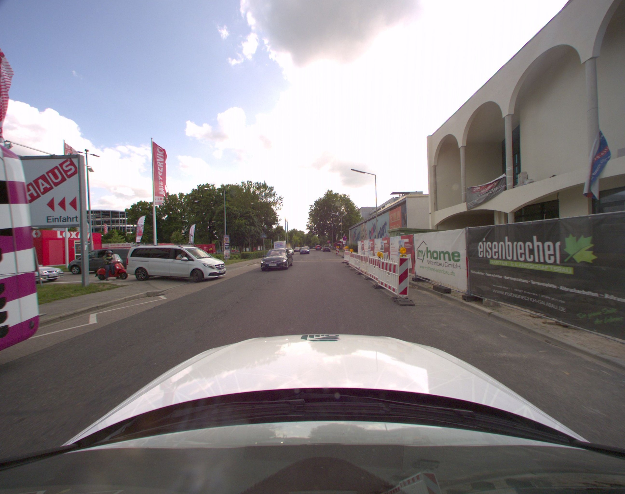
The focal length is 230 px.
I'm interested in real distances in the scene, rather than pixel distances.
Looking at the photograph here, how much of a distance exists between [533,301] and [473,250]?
189 cm

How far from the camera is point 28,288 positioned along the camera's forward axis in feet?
11.2

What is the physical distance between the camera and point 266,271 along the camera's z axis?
1533 cm

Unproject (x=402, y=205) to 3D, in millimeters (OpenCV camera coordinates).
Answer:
(11180, -5190, 30683)

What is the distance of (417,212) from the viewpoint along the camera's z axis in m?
28.0

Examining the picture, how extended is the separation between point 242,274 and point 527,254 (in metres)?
13.6

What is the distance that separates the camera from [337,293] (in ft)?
25.2

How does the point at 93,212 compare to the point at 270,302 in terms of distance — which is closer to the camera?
the point at 270,302

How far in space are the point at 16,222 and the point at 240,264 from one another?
21.0 m

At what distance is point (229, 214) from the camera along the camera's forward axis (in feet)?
164

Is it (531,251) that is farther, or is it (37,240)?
(531,251)

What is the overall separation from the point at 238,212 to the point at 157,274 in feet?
136

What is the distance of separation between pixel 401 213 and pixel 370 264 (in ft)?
74.7

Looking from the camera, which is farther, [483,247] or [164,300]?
[164,300]

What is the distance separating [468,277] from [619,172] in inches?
326

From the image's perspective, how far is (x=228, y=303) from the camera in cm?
664

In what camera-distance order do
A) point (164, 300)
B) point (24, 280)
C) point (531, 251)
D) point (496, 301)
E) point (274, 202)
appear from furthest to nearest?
point (274, 202)
point (164, 300)
point (496, 301)
point (531, 251)
point (24, 280)

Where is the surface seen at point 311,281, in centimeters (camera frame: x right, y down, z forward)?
(-24, 155, 1012)

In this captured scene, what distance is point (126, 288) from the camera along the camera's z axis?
33.8ft

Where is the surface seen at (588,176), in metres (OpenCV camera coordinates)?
(11.17, -2.80, 9.61)

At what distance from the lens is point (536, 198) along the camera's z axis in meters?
12.1

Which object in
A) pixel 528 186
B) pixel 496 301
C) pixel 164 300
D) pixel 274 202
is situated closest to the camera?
pixel 496 301

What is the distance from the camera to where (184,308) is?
247 inches
